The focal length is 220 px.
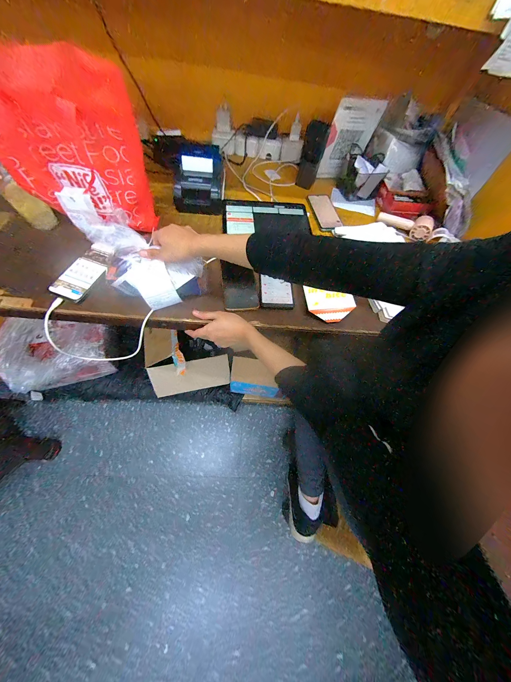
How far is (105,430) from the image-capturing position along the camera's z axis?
1.126 metres

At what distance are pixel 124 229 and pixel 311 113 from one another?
819 mm

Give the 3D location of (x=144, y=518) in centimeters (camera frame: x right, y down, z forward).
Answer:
(-48.2, 76.8, 96.9)

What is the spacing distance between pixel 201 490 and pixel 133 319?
90.6cm

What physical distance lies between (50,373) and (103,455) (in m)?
0.470

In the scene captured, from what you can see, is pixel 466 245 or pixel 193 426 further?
pixel 193 426

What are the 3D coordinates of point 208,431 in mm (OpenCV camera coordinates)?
(-240, 465, 1149)

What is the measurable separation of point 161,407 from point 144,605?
0.731m

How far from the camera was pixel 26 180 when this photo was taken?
1.515 feet

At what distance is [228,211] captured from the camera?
0.639m

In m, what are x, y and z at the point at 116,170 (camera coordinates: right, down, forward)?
(-0.288, -0.353, 0.463)

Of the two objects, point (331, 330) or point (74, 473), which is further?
point (74, 473)

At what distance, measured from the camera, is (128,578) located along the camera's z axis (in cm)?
88.5

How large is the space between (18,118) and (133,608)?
1.465 metres

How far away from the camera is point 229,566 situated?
909mm

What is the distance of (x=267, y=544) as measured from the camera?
3.103 feet

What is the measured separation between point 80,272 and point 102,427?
94.2cm

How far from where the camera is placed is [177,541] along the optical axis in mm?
947

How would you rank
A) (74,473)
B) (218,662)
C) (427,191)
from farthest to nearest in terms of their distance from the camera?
(74,473)
(218,662)
(427,191)

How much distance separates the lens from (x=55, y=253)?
0.562 metres

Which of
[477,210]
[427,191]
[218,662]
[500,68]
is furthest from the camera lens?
[218,662]

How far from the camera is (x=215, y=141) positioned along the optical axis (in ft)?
2.575

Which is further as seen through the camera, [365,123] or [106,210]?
[365,123]
